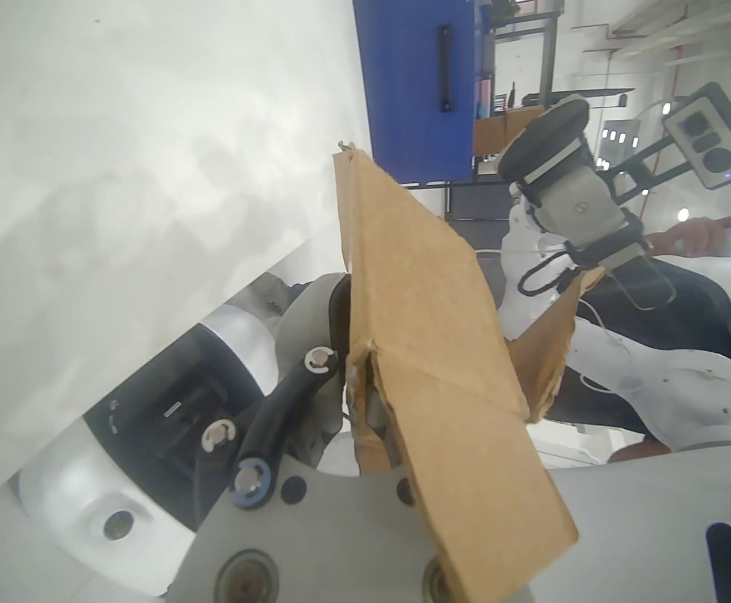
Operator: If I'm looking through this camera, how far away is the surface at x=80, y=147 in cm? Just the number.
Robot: 16.4
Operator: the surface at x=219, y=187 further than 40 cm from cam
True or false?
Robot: False
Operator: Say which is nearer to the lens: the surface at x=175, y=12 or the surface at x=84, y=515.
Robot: surface at x=175, y=12
